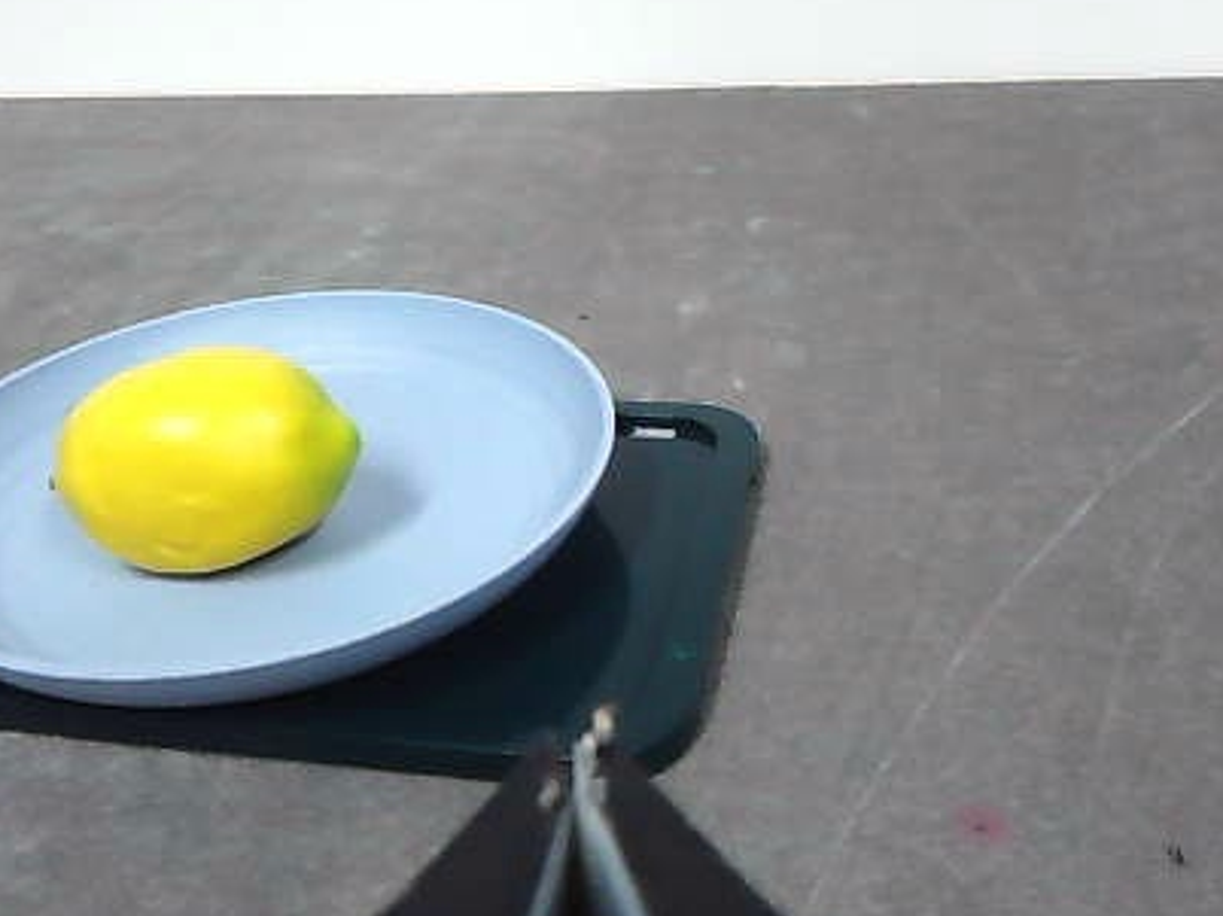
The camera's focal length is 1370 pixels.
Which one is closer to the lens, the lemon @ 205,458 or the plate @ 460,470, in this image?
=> the lemon
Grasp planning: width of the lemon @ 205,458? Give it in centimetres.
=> 7.3 centimetres
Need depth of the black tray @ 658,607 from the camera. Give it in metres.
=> 0.347 metres
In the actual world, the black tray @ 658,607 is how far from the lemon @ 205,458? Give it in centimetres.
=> 11.9 centimetres
